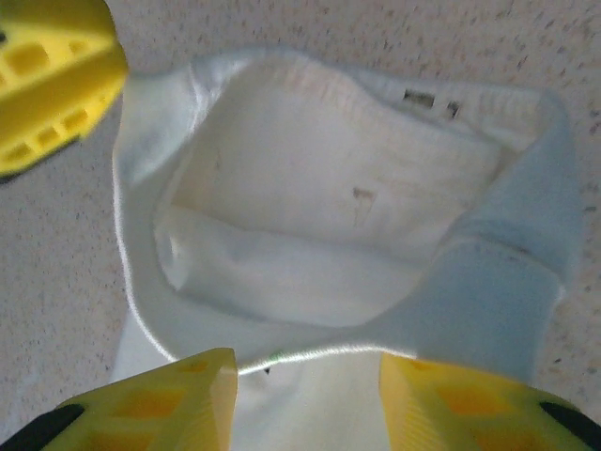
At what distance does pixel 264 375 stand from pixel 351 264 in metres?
0.07

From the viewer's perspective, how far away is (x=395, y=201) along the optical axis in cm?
17.1

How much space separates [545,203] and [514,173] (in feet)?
0.05

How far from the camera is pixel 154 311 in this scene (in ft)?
0.58

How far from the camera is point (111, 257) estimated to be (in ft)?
0.90

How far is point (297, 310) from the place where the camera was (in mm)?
182

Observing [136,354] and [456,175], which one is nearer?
[456,175]

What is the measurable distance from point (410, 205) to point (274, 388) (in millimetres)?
112

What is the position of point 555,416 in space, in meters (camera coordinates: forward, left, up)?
(0.058, -0.041, -0.030)

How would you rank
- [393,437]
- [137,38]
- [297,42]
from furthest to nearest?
1. [137,38]
2. [297,42]
3. [393,437]

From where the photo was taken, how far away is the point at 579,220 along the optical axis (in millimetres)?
137

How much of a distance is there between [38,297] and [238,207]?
8.89 inches

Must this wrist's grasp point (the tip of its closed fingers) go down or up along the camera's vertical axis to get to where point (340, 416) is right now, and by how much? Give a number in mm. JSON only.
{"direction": "down", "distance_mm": 50}

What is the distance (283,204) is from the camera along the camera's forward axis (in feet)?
0.66

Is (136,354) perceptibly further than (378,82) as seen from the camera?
Yes

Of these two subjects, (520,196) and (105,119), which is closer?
(520,196)

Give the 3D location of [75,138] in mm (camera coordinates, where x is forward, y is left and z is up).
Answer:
(145, 90, 36)

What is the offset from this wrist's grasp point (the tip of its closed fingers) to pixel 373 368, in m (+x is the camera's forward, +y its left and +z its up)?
(0.069, -0.030, -0.027)

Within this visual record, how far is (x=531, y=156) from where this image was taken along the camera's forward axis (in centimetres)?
14.2

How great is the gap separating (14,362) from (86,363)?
10.4 centimetres

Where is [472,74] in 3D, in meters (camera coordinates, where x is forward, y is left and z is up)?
(0.167, -0.078, 0.071)

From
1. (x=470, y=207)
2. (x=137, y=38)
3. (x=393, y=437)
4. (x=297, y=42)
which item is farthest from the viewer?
(x=137, y=38)

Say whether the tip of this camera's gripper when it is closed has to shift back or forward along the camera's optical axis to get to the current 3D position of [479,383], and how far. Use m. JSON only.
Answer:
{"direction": "back", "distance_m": 0.023}

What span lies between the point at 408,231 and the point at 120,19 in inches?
12.97

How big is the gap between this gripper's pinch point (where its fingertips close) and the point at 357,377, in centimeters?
8.3

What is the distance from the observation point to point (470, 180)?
0.16 metres

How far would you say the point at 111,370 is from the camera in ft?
0.83
